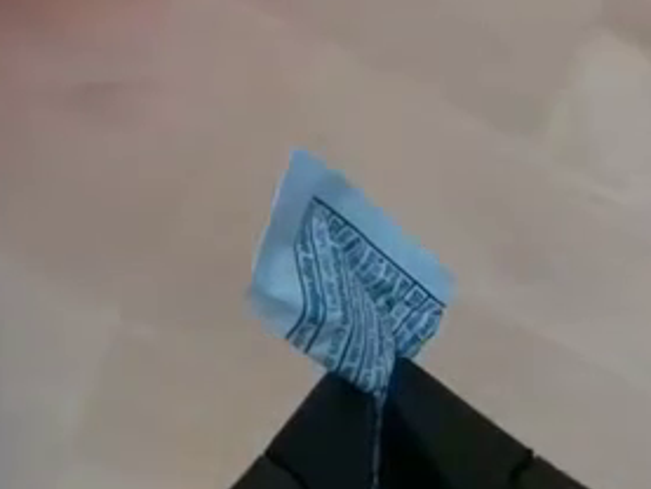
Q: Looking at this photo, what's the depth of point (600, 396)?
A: 9.0 inches
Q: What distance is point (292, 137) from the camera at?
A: 8.2 inches
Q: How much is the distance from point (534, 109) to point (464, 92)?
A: 0.8 inches
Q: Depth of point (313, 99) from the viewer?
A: 8.1 inches
